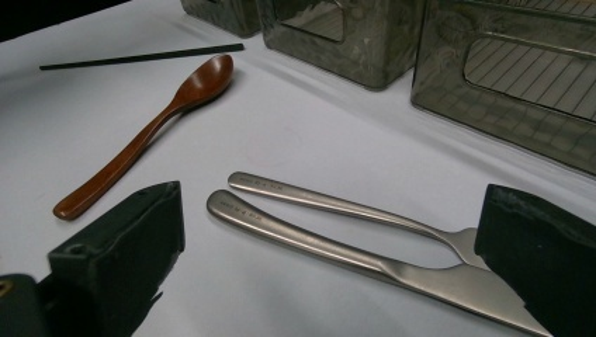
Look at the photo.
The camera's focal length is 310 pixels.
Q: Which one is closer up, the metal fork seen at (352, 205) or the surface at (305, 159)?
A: The metal fork seen at (352, 205) is nearer the lens.
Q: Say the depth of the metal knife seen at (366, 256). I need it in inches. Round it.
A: About 6 inches.
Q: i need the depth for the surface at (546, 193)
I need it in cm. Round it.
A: Somewhere near 16 centimetres.
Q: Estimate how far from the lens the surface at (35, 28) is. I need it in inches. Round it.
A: Estimated at 18 inches.
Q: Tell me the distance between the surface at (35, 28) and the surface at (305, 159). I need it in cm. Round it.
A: I'd say 53 centimetres.
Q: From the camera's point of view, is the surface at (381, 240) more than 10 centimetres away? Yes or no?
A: yes
